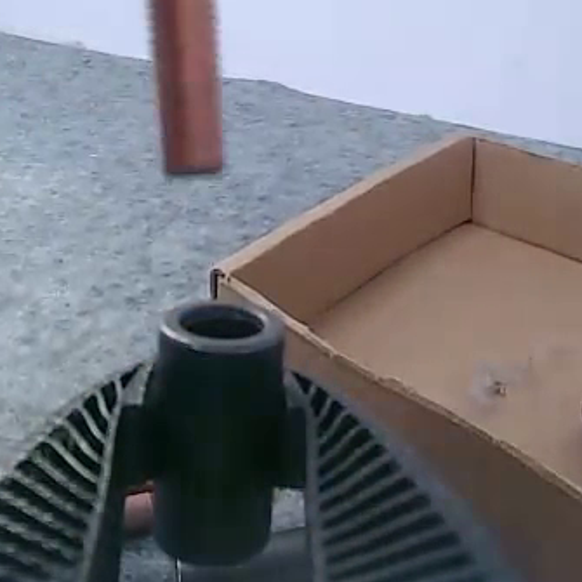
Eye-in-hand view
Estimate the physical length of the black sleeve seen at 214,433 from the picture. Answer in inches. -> 1.5in
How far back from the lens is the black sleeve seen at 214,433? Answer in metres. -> 0.109m
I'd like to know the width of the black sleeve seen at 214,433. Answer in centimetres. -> 2.0cm
